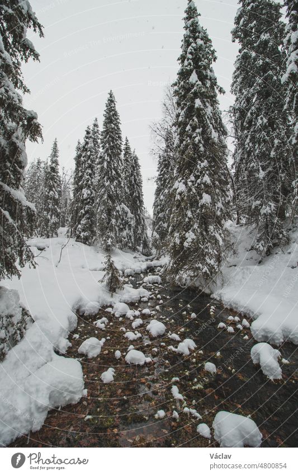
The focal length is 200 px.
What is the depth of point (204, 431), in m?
3.40
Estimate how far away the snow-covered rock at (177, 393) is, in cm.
432.8
